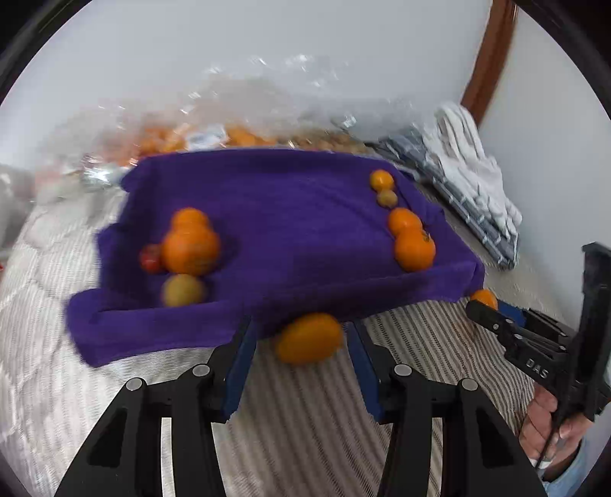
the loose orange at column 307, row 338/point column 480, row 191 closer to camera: The loose orange at column 307, row 338
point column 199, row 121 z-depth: 26.2 cm
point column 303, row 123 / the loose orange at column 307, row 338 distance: 31.2 cm
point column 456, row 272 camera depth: 18.0 cm
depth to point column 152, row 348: 12.1 cm
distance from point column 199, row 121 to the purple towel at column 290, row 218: 20.9 cm
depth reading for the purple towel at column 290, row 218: 22.6 cm
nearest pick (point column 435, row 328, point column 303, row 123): Point column 435, row 328
